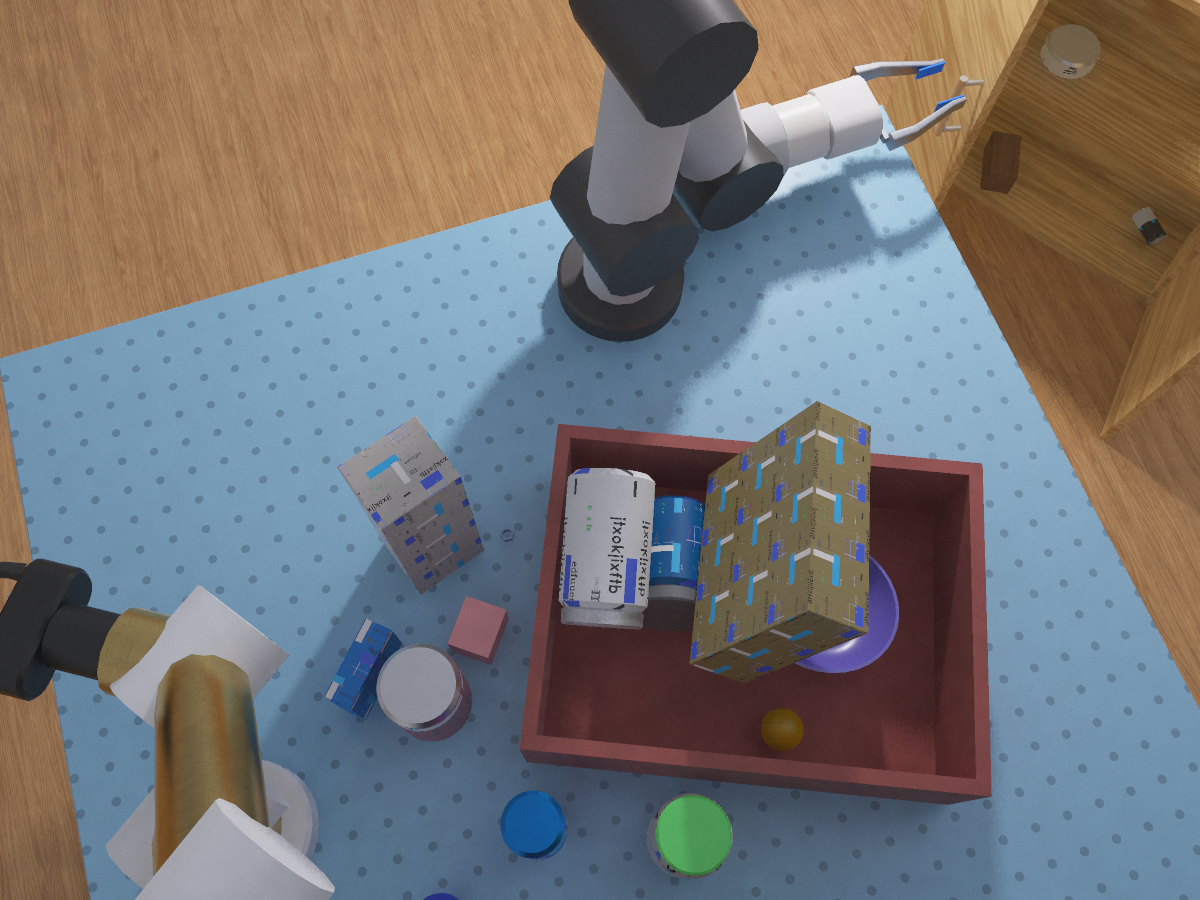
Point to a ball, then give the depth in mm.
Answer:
(782, 729), 1031 mm

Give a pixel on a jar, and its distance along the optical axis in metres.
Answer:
(606,548), 0.959 metres

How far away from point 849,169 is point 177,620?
88.2cm

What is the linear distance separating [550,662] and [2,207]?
5.038 ft

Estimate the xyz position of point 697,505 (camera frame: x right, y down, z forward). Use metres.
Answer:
(0.092, 0.052, 1.049)

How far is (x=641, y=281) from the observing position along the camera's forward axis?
3.668ft

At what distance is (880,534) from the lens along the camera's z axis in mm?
1140

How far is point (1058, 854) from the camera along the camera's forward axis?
1035 mm

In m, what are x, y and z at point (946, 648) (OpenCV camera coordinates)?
(0.329, 0.189, 1.059)

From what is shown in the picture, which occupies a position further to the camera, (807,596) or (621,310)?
(621,310)

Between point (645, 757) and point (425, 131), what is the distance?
1.468 m

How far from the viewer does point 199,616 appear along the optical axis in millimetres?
889

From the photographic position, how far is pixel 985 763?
0.947 m

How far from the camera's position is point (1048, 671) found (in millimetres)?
1095

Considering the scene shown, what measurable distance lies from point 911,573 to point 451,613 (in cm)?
46.4

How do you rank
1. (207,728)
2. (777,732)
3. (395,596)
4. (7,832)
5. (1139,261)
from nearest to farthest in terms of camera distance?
1. (207,728)
2. (777,732)
3. (395,596)
4. (7,832)
5. (1139,261)

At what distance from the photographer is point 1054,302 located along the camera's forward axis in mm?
1968

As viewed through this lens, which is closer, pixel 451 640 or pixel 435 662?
pixel 435 662

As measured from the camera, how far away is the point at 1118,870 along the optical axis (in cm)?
103.1
